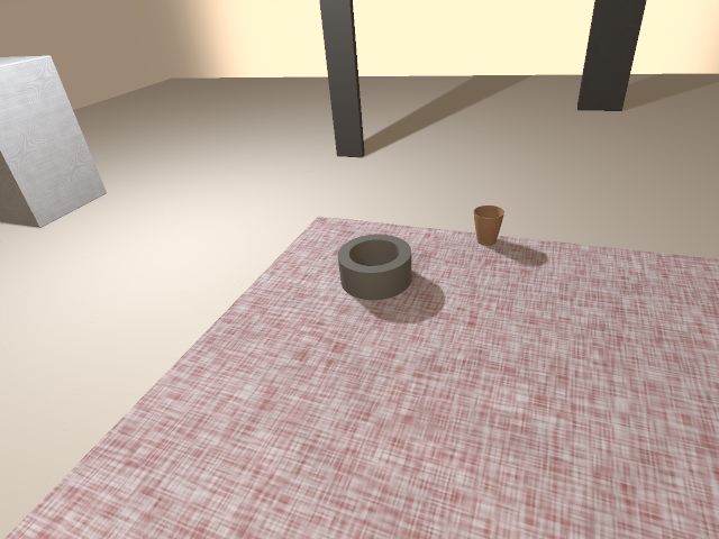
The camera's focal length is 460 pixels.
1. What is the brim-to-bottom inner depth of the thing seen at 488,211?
51 millimeters.
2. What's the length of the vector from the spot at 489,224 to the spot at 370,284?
231 millimeters.
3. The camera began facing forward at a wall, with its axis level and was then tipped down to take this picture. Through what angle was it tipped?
33°.
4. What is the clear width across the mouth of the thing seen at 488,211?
46 millimeters.
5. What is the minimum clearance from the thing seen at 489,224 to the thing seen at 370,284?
131 millimeters.
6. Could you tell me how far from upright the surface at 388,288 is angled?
0°.
